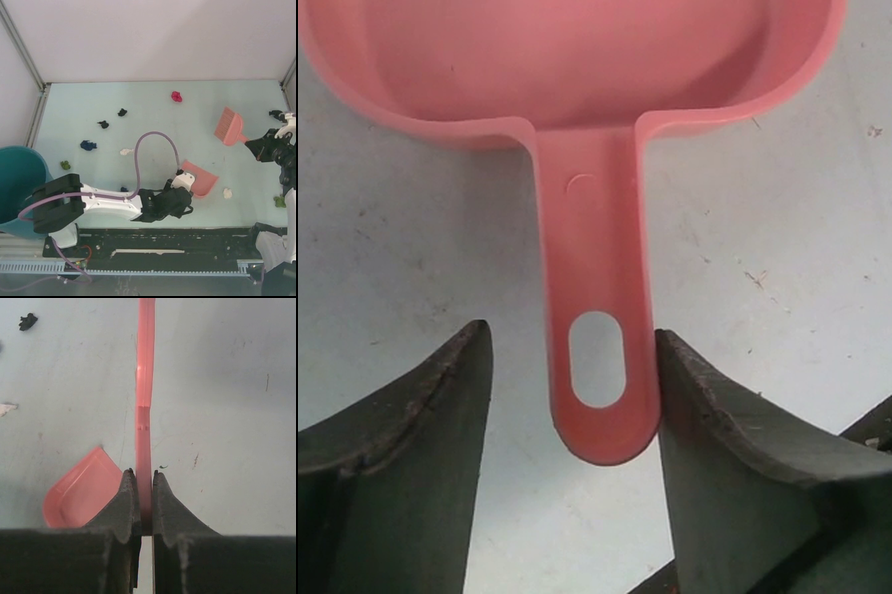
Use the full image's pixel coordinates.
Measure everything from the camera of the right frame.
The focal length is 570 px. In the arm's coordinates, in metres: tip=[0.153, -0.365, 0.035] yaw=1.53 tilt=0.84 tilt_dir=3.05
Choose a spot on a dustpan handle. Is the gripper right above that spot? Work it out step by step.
Dustpan handle: at (599, 288)
Spot straight below the gripper: (568, 344)
Error right in the image ≈ 0.006 m
Error up in the image ≈ 0.016 m
Image right, in the arm's axes = (cos(yaw), sin(yaw)) = (cos(1.53), sin(1.53)) = (0.041, 0.999)
Image up, in the arm's axes = (-sin(yaw), cos(yaw)) = (-0.999, 0.041)
Move = error right · image right + error up · image up = 0.006 · (0.041, 0.999) + 0.016 · (-0.999, 0.041) = (-0.016, 0.007) m
Target = tip + move = (0.153, -0.365) + (-0.016, 0.007) = (0.137, -0.358) m
Length of the move = √((-0.016)² + 0.007²) = 0.017 m
Lined up (within 0.02 m)? 0.017 < 0.02, so yes
